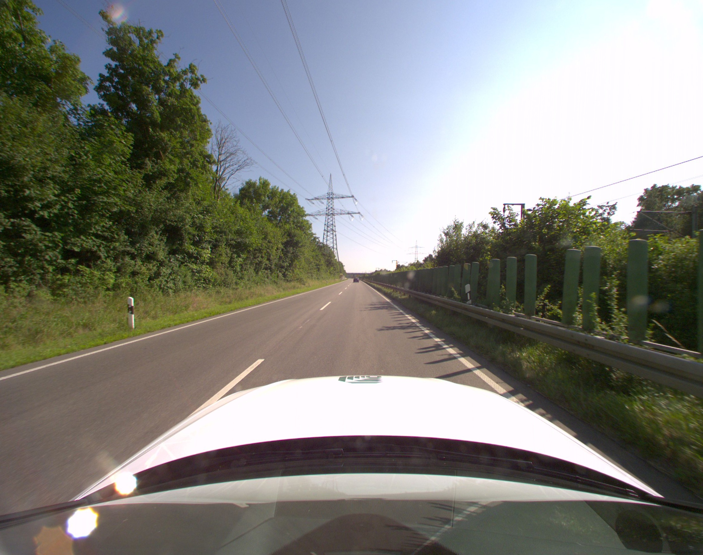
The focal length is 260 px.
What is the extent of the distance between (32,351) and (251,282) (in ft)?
59.8

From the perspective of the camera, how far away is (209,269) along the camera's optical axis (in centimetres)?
1745

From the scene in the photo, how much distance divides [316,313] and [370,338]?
198 inches

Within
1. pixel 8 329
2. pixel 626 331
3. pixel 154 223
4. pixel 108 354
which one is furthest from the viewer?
pixel 154 223

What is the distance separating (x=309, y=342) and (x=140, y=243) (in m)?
10.9

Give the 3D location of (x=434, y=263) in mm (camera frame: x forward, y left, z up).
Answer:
(17974, -5350, 841)

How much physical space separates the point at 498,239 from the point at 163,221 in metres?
15.8

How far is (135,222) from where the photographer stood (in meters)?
12.3

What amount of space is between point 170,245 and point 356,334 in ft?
41.2

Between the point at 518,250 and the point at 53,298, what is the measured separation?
1540 cm

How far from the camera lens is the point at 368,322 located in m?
9.15

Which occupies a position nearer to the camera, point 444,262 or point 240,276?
point 444,262

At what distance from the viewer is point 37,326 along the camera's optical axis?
6.96 m

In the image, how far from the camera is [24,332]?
21.6 ft

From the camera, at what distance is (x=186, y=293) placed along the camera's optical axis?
581 inches

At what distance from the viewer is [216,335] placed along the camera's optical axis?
7185mm

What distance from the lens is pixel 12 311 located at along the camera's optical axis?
23.9ft

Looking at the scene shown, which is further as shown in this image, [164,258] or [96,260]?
[164,258]

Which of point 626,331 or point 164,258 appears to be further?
point 164,258

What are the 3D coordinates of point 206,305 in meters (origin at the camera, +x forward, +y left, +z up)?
(14.06, 8.00, -1.58)

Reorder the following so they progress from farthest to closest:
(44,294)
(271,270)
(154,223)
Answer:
(271,270), (154,223), (44,294)

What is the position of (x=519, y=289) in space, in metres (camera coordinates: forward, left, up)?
(8.42, -5.22, -0.44)

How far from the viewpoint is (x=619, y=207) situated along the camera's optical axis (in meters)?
38.1
